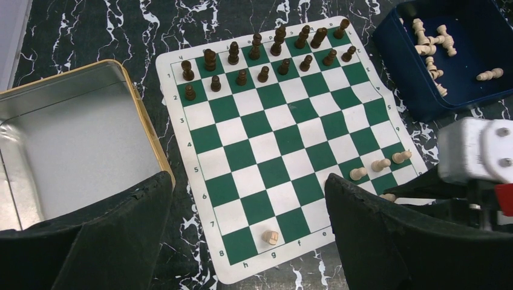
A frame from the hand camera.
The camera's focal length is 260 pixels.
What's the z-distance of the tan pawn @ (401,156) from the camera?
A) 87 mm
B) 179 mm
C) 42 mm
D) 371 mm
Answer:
D) 371 mm
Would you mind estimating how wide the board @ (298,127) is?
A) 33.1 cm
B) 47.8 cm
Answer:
A) 33.1 cm
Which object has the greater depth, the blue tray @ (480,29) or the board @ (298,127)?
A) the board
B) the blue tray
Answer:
B) the blue tray
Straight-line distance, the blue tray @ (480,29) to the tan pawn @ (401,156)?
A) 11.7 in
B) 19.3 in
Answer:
A) 11.7 in
